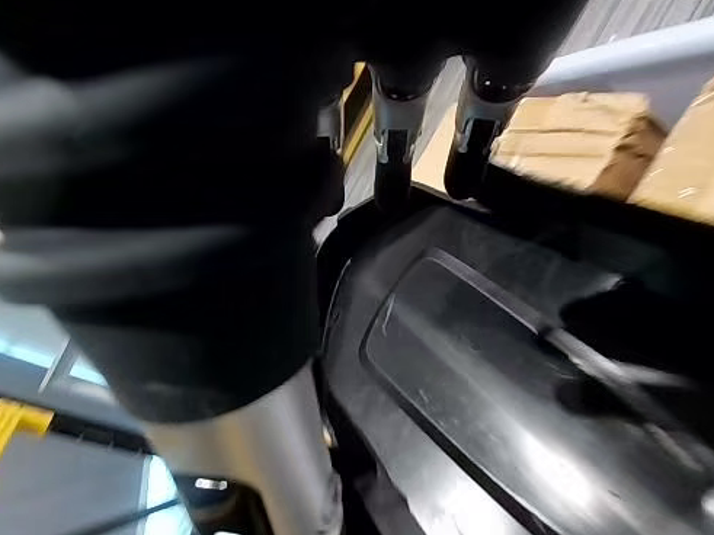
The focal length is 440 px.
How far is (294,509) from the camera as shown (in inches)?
3.58

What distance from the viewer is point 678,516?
13.5 centimetres

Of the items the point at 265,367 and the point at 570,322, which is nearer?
the point at 265,367

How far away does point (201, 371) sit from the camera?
2.45 inches

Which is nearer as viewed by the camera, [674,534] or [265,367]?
[265,367]

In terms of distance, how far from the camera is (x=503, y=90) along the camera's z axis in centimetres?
10.3

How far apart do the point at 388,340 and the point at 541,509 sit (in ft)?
0.398

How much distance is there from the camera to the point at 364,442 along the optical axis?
0.239 meters

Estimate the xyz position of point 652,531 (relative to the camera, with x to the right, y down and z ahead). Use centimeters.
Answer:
(9.6, 8.6, 13.9)

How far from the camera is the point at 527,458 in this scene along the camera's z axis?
0.173 meters

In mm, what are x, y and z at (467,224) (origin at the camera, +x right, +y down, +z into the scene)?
(64, -25, 250)

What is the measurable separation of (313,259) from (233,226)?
15mm

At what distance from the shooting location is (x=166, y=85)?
44mm

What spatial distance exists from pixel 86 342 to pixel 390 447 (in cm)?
19.5

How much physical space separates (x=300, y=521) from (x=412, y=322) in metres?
0.168

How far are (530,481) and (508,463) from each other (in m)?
0.011

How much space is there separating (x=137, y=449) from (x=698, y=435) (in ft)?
3.101

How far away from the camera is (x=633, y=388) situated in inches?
6.16

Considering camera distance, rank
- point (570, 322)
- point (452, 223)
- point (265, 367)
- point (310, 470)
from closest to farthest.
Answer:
point (265, 367)
point (310, 470)
point (570, 322)
point (452, 223)

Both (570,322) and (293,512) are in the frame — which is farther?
(570,322)

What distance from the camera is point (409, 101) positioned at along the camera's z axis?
110 millimetres

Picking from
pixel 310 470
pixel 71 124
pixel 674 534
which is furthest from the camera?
pixel 674 534

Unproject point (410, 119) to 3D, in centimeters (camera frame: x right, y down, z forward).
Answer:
(1.5, -4.2, 12.5)
